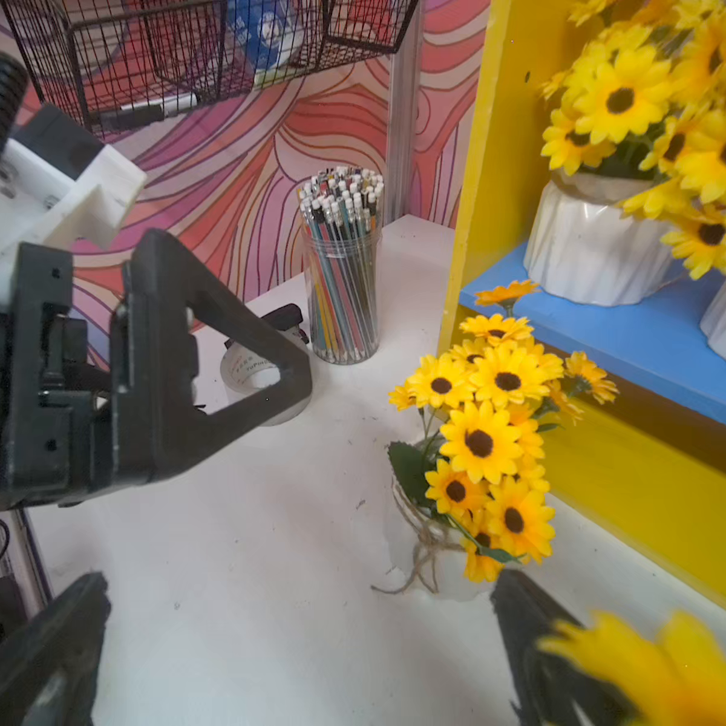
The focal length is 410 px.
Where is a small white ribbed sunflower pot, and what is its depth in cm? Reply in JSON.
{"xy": [596, 255], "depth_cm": 27.2}
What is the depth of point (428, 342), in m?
0.512
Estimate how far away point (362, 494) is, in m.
0.369
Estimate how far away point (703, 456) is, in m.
0.354
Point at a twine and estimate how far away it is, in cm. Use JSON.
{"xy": [434, 542], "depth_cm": 25.8}
